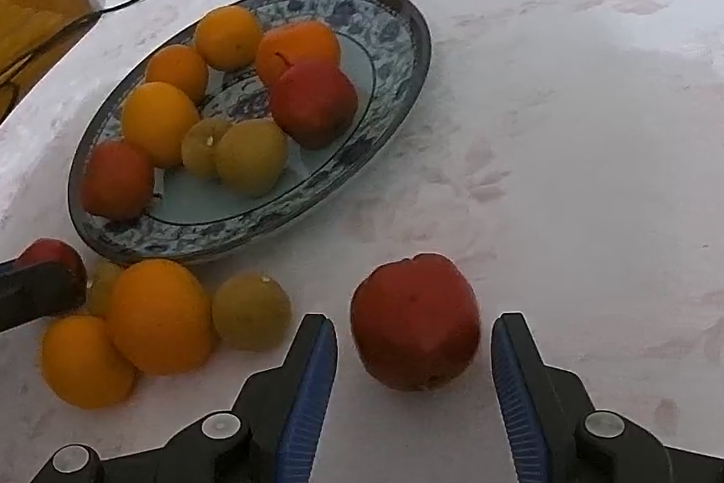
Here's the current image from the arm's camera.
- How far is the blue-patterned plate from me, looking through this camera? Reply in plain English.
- About 7.2 inches.
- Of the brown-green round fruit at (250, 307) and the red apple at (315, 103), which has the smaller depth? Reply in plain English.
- Looks like the brown-green round fruit.
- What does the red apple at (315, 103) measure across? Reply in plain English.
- That'd be about 1.1 inches.
